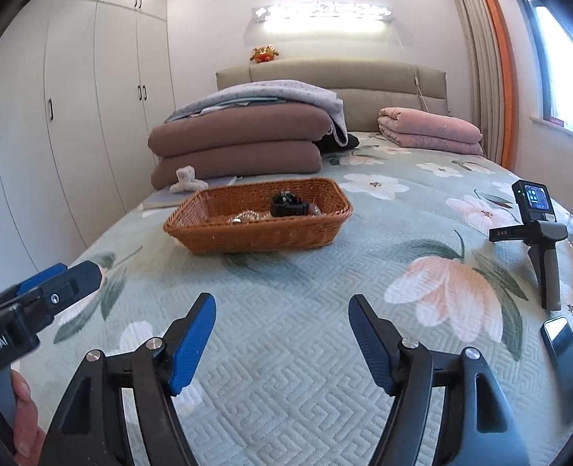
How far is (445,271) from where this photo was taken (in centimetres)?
27.0

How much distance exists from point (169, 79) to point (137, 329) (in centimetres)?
225.9

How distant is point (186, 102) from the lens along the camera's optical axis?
175.3 cm

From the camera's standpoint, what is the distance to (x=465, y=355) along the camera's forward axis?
5.8 centimetres

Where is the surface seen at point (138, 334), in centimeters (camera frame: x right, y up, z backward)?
(-18.4, -12.5, -22.4)

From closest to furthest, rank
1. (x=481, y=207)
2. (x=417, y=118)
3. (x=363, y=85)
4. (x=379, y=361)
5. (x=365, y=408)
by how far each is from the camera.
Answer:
(x=379, y=361), (x=365, y=408), (x=481, y=207), (x=417, y=118), (x=363, y=85)

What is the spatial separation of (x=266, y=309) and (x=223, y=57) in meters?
2.123

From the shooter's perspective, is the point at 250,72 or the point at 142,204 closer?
the point at 142,204

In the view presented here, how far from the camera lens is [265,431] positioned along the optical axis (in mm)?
135

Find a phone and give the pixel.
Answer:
(563, 344)

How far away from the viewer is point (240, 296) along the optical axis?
0.908 ft

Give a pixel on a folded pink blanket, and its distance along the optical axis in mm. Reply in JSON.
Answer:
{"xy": [431, 130], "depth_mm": 1012}

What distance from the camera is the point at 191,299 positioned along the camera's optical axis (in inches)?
10.85

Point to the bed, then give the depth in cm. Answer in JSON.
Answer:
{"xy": [284, 325], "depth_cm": 23.6}

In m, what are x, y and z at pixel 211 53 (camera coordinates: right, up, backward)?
(-0.652, 1.592, -1.510)

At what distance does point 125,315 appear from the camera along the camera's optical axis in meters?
0.250

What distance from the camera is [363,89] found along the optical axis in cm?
144.2

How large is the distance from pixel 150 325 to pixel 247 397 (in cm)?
15.9

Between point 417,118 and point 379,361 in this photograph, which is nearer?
point 379,361

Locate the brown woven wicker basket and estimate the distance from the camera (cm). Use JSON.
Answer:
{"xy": [258, 231], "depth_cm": 31.3}

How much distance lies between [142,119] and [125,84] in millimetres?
341

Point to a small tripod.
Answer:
(540, 235)
